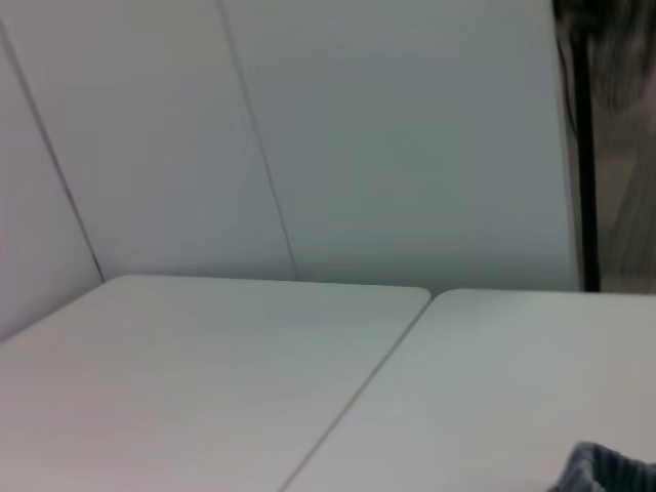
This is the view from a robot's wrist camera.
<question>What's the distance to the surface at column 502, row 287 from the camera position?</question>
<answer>~794 mm</answer>
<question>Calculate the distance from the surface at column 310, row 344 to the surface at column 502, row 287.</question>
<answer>~260 mm</answer>
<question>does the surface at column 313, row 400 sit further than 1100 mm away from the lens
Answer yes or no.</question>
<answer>no</answer>
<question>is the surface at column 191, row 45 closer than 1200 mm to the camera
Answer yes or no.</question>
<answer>yes</answer>
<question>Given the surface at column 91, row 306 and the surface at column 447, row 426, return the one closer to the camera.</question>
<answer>the surface at column 447, row 426</answer>
